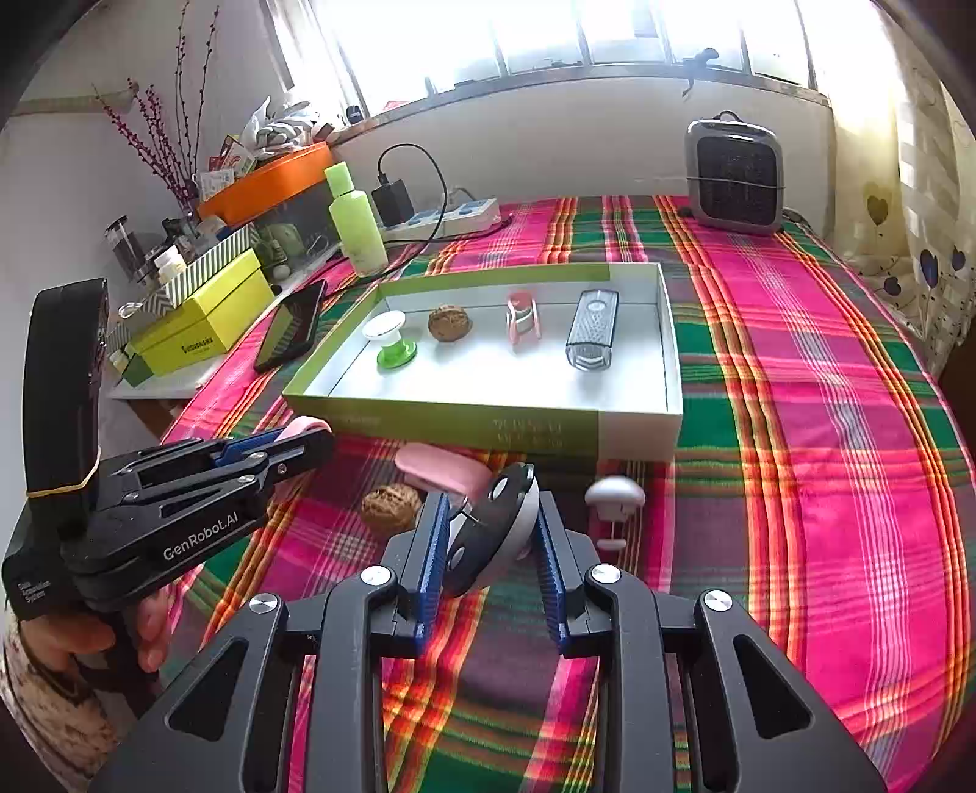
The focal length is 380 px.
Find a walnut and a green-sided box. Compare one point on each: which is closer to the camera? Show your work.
Walnut: at (449, 323), depth ~ 27.0 cm
Green-sided box: at (632, 411), depth ~ 14.9 cm
Comparison: 14.9 < 27.0
Closer: green-sided box
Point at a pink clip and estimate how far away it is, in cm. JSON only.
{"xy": [523, 315], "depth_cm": 25.8}
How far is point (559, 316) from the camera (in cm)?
26.9
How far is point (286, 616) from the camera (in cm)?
6.5
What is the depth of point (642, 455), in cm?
16.9
